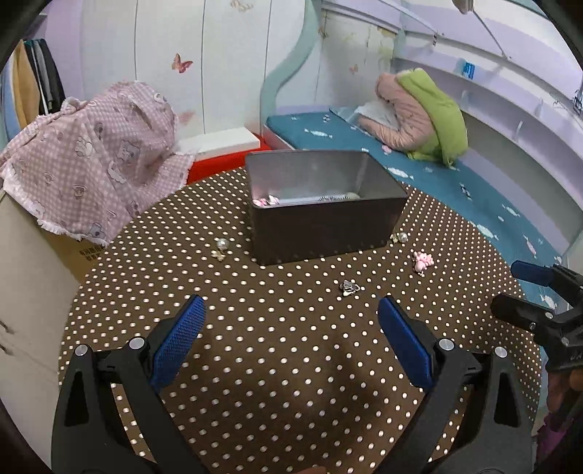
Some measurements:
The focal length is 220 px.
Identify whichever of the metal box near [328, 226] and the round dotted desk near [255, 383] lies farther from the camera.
The metal box

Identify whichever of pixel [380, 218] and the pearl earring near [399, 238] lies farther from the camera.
The pearl earring near [399, 238]

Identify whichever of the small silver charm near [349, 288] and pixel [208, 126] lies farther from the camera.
Pixel [208, 126]

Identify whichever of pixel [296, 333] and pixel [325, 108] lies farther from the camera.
Pixel [325, 108]

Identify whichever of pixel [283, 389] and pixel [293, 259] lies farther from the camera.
Pixel [293, 259]

